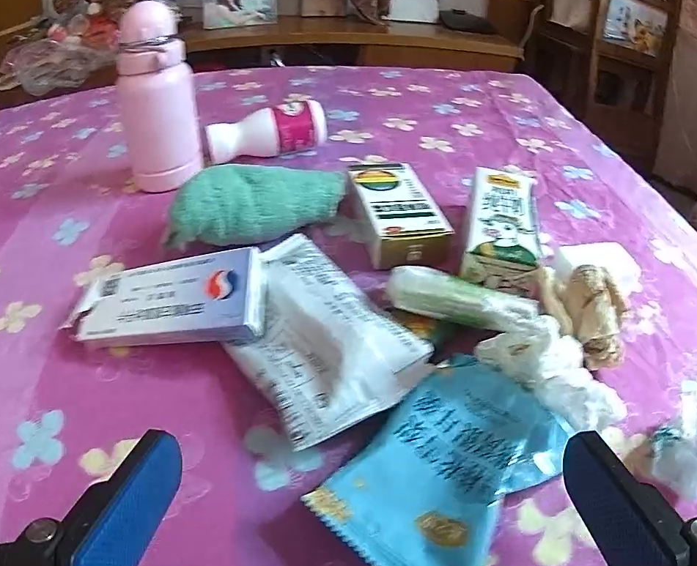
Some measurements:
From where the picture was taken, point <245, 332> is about 21.9 centimeters away.
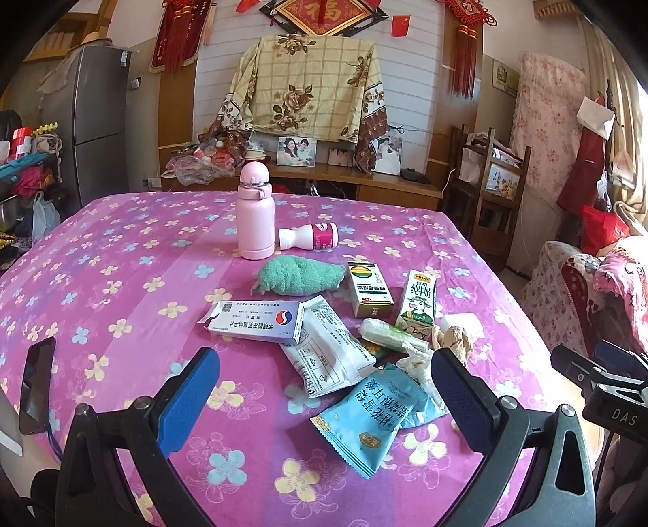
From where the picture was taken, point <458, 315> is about 30.8 centimeters away.
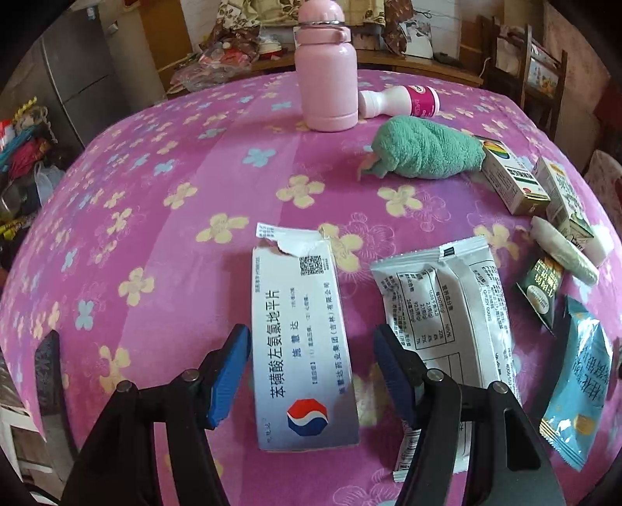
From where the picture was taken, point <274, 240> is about 14.1 centimeters away.
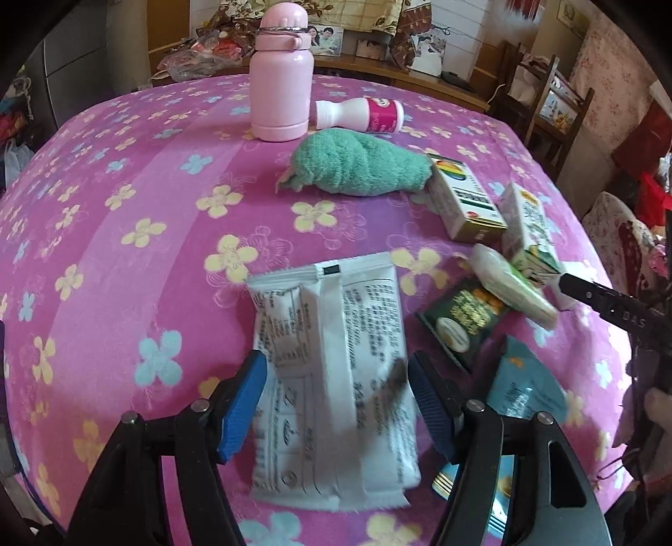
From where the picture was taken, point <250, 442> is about 10.8 centimeters away.
